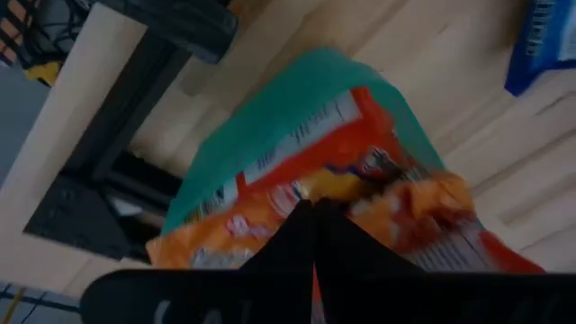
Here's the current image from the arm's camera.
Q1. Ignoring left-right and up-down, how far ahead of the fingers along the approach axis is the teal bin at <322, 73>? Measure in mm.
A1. I'd say 37 millimetres.

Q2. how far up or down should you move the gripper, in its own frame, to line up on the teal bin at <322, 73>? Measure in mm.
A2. Shift 49 millimetres up.

